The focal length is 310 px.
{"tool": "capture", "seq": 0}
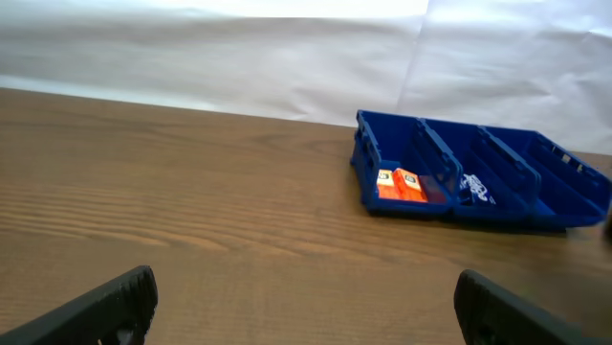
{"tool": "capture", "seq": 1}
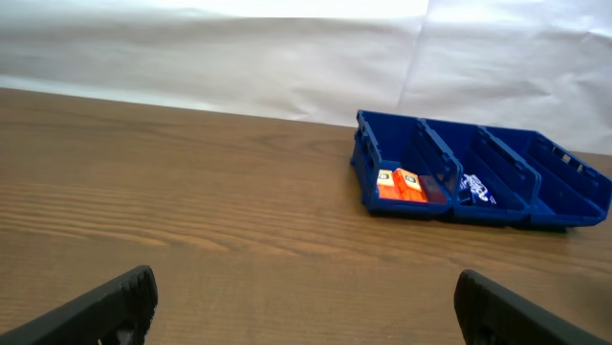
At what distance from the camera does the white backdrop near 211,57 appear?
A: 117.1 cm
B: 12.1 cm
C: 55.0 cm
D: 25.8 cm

C

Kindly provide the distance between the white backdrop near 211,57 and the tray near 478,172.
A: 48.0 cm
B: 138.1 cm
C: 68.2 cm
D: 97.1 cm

A

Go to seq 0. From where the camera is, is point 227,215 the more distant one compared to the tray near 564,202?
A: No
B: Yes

A

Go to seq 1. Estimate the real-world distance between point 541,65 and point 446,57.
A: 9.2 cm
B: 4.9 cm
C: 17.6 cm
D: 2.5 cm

C

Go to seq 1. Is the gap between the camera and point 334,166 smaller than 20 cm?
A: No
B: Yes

A

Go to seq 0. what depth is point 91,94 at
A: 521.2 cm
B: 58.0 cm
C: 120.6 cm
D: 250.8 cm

B

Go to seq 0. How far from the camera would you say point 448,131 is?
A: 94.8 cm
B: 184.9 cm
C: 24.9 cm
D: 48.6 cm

D

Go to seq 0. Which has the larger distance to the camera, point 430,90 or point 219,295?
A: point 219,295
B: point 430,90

B

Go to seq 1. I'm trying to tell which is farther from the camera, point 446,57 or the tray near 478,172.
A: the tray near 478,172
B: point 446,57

B

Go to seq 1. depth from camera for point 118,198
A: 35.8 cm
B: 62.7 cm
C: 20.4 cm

A

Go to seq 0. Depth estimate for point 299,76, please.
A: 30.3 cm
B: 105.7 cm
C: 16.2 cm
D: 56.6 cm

D

